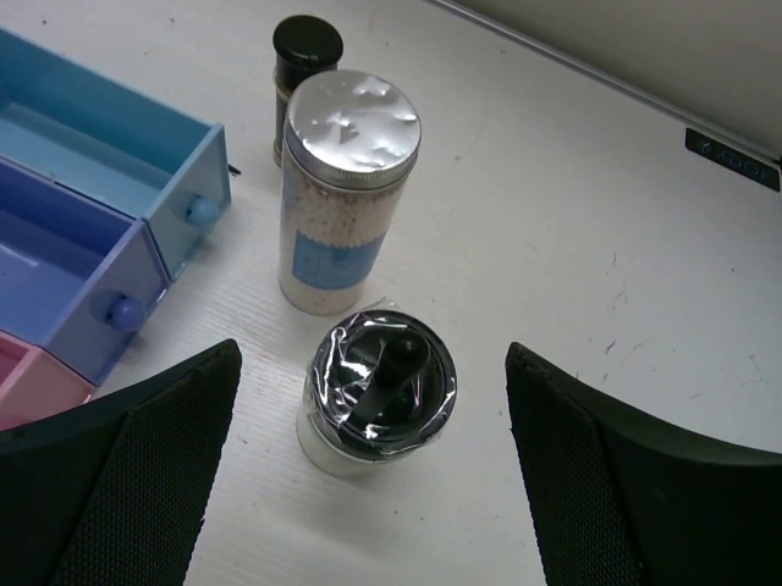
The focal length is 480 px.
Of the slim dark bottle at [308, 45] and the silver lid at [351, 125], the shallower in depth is the silver lid.
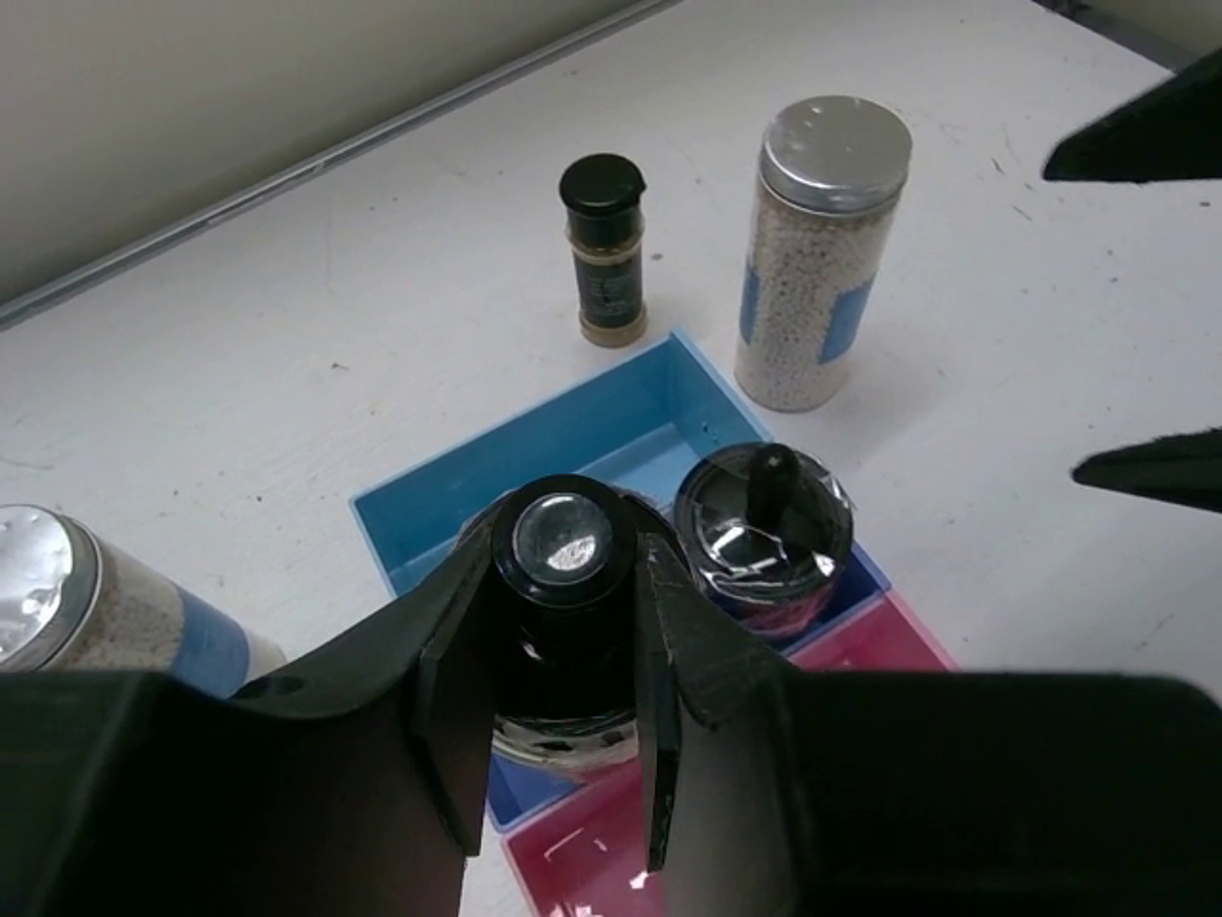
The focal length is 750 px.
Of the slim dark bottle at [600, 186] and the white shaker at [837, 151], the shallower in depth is the white shaker.
